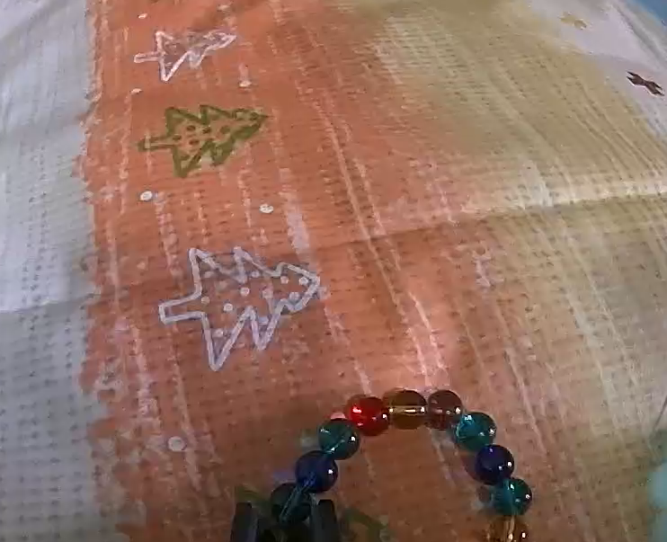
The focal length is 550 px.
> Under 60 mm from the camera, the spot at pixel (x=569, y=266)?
no
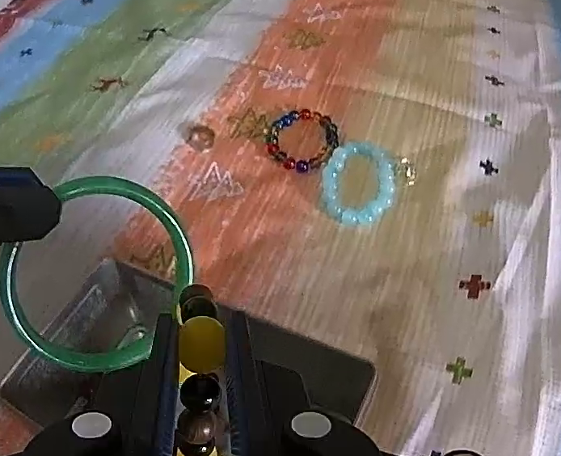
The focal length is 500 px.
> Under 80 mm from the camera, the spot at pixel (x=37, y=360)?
no
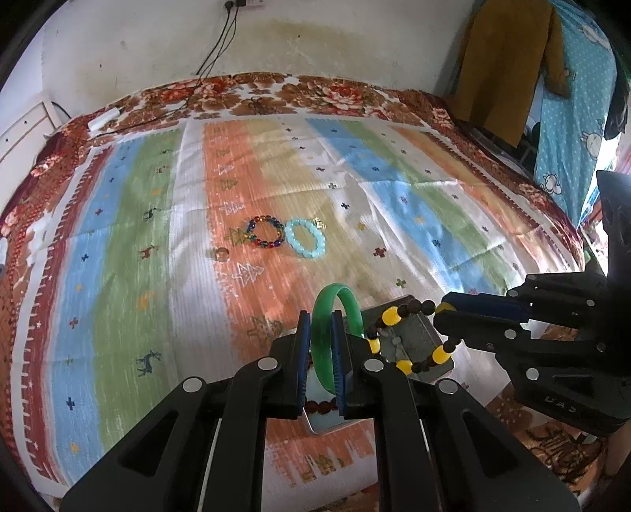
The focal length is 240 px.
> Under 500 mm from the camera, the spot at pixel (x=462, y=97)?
no
